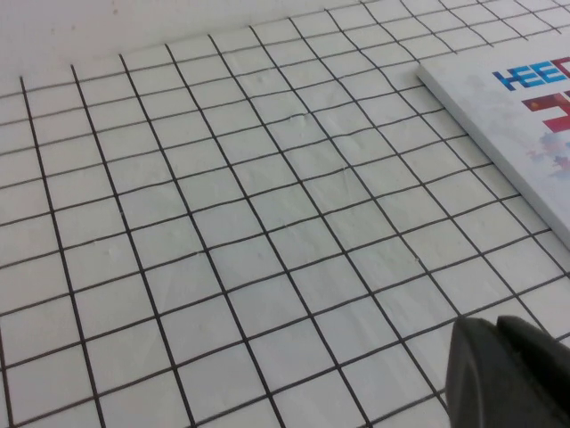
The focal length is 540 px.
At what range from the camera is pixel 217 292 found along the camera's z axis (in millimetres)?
390

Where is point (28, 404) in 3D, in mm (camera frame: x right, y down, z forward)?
(-156, 113, 334)

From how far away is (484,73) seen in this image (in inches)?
21.76

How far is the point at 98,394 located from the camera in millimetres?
340

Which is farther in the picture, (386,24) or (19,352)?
(386,24)

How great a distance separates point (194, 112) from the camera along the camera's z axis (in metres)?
0.521

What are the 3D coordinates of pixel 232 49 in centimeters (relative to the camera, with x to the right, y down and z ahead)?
(-5.4, -18.7, 58.9)

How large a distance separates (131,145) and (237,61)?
161mm

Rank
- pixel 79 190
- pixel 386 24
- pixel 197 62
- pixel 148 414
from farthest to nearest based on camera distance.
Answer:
pixel 386 24 > pixel 197 62 > pixel 79 190 > pixel 148 414

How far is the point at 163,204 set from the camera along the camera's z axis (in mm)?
444

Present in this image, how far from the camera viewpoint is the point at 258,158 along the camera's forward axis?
1.579ft

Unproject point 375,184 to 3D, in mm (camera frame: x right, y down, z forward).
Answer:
(81, -32, 464)

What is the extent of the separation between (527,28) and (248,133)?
1.238ft

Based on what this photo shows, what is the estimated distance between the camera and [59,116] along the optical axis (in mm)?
511

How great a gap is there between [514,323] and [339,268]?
11.78 inches

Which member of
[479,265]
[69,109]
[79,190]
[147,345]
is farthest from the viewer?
[69,109]

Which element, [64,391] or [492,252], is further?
[492,252]

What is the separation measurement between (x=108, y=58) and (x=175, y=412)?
1.284 ft

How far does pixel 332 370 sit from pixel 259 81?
31.9 cm

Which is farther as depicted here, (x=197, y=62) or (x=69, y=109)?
(x=197, y=62)

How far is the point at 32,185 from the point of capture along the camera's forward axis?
453 millimetres

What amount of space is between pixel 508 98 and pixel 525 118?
0.030 m

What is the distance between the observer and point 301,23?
2.053 feet
